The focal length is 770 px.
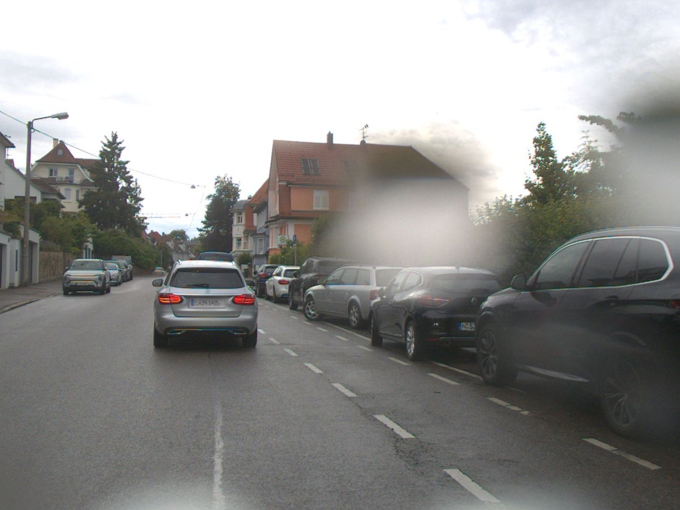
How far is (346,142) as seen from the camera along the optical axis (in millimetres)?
76088

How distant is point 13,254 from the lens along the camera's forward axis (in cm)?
3824

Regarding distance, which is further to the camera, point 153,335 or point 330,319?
point 330,319

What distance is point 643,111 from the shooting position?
1843 centimetres

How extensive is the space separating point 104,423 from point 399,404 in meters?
2.85

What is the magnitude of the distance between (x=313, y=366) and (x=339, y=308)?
880 centimetres

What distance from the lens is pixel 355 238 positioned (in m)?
33.1

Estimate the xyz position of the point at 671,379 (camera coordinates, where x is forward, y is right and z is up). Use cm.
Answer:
(616, 265, -94)

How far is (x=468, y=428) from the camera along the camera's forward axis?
6639mm

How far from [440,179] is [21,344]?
62772 millimetres

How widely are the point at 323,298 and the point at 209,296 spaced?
26.1 ft

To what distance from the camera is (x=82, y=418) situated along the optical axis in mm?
6948

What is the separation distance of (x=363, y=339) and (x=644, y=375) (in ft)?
26.5

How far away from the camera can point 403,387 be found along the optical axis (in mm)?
8700

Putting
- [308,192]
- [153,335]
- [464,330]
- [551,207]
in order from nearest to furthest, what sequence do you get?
[464,330]
[153,335]
[551,207]
[308,192]

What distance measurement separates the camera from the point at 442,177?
74.4m

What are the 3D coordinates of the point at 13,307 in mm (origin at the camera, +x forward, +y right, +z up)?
(23702, -10168, -1551)

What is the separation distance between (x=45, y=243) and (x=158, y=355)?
37.8 meters

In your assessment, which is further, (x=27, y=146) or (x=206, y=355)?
(x=27, y=146)

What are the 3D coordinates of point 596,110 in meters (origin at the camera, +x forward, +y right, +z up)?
(19.97, 6.62, 3.57)

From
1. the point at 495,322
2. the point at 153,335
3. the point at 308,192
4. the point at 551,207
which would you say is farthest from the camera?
the point at 308,192

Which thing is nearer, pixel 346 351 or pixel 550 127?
pixel 346 351

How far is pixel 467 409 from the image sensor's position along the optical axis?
7443mm
